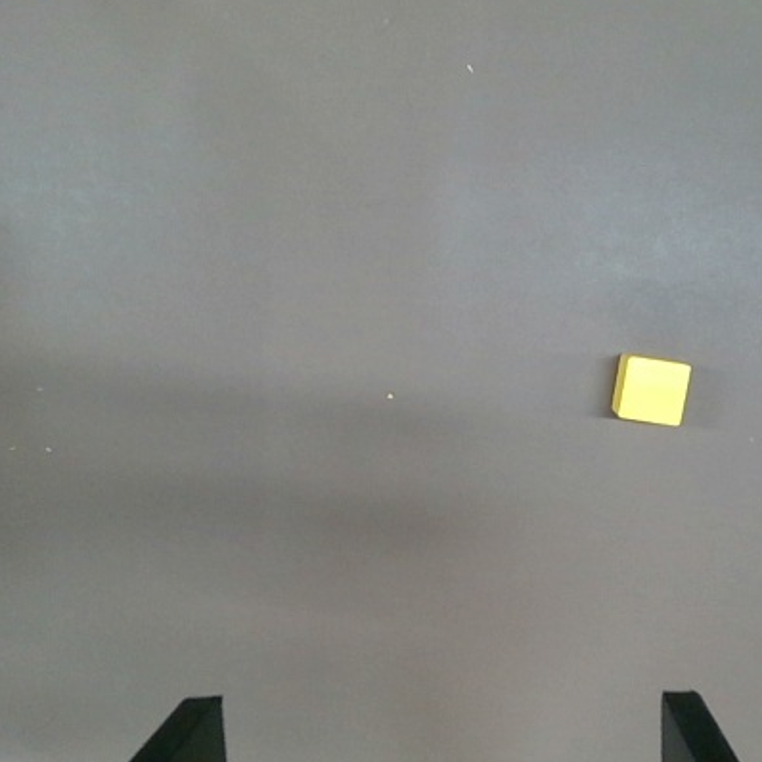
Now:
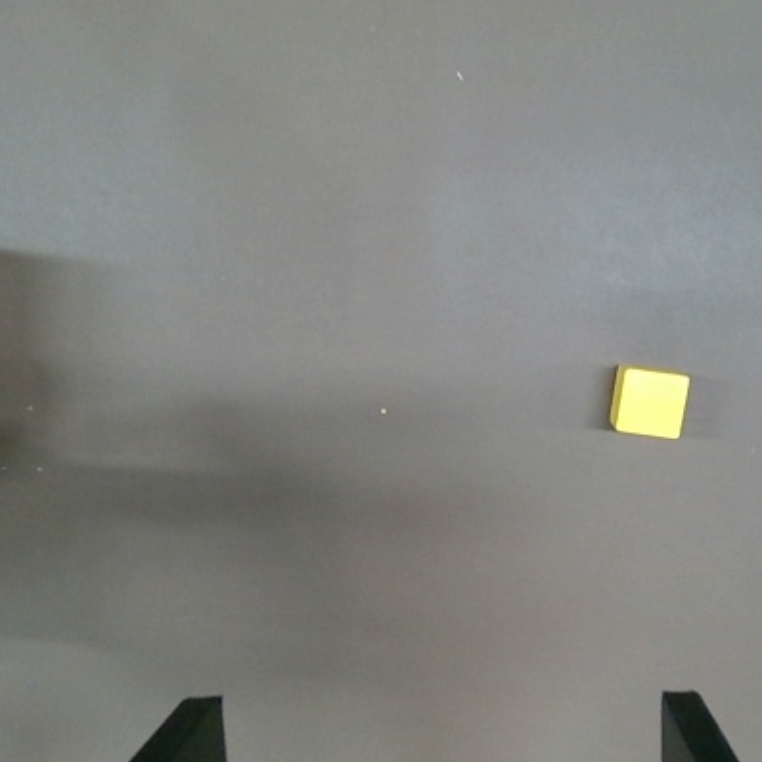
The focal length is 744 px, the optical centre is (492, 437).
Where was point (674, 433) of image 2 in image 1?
[675, 421]
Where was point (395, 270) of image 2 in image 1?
[403, 259]
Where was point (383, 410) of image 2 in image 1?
[390, 396]
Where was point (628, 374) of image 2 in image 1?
[631, 362]
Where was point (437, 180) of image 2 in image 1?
[446, 171]
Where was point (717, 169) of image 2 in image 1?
[719, 164]
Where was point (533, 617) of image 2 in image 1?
[534, 602]
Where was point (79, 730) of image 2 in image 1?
[82, 710]
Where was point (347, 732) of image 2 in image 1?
[348, 715]
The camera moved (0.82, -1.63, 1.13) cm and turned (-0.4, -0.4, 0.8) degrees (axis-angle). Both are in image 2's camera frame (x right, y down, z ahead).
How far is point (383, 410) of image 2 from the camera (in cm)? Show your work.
Same point in image 1: (390, 396)
Lens distortion: small
Without the rotation = (390, 396) rotated by (0.4, 0.4, -0.8) degrees = (395, 392)
Parallax in y = 392 − 410 = -18 px
Pixels from centre = 392 − 437 = -45 px
Depth = (focal length × move down − pixels from centre × move ahead) ÷ parallax = (744 × (-1.63) − (-45) × 1.13) ÷ (-18) = (-1212.72 − (-50.85)) ÷ (-18) = -1161.87 ÷ (-18) = 64.5 cm
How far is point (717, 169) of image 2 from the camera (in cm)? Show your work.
Same point in image 1: (719, 164)
Lens distortion: small
Without the rotation = (719, 164) rotated by (0.4, 0.4, -0.8) degrees = (721, 154)
Parallax in y = 154 − 169 = -15 px
Pixels from centre = 154 − 437 = -283 px
Depth = (focal length × move down − pixels from centre × move ahead) ÷ parallax = (744 × (-1.63) − (-283) × 1.13) ÷ (-15) = (-1212.72 − (-319.79)) ÷ (-15) = -892.93 ÷ (-15) = 59.5 cm
